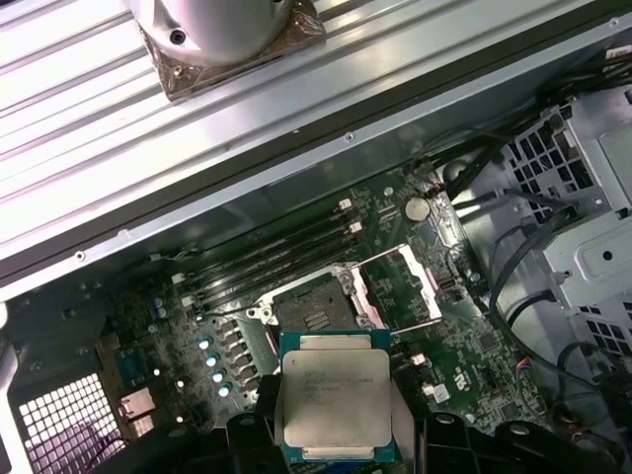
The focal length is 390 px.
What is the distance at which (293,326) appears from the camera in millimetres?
321

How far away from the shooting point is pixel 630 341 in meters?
0.283

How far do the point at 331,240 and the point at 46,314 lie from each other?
0.202 meters

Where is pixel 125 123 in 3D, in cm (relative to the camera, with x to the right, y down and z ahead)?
(-17.6, -11.0, 36.5)

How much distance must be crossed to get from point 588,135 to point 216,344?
0.309 meters

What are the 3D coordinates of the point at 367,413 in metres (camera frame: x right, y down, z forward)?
(0.021, 0.067, 0.151)

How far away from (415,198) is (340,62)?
0.148 m

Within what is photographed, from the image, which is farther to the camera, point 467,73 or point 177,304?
point 177,304

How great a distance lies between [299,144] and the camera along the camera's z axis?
0.603 feet

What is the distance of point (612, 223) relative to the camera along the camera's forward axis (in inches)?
9.62

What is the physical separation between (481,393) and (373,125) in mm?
248

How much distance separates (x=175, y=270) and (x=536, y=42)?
29.0 centimetres

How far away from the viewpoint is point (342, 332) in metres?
0.165

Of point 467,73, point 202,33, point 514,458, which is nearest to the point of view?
point 514,458

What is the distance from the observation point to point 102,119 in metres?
0.366

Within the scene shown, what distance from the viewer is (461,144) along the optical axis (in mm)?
347

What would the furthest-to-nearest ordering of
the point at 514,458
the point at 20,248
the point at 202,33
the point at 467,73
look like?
the point at 20,248 → the point at 202,33 → the point at 467,73 → the point at 514,458

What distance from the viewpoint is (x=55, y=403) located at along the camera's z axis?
24.1cm

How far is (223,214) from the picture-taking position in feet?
0.831

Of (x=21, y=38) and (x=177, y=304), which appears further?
(x=21, y=38)

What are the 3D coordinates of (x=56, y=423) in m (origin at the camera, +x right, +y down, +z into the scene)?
(-0.156, 0.110, 0.235)

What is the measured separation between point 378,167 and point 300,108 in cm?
9.9

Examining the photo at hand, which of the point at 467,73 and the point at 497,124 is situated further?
the point at 497,124
